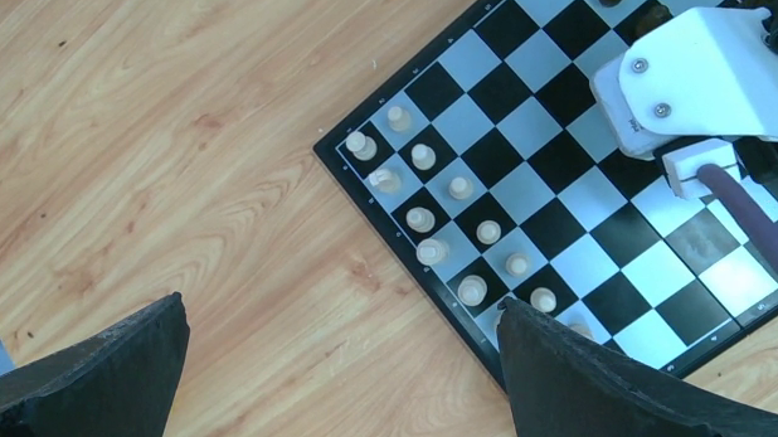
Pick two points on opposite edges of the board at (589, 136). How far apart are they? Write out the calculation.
Physical size ≈ 27.8 cm
Endpoints: (480, 0), (747, 333)
Size in the image = sqrt((747 - 480)^2 + (333 - 0)^2) = 427 px
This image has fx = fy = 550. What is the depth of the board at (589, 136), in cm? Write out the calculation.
Distance = focal length * physical size / size in the image = 550 * 27.8 / 427 = 35.8 cm
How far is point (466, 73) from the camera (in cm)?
38.1
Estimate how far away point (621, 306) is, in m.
0.354
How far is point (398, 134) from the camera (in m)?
0.393
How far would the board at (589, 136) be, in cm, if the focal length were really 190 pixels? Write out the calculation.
Distance = focal length * physical size / size in the image = 190 * 27.8 / 427 = 12.4 cm
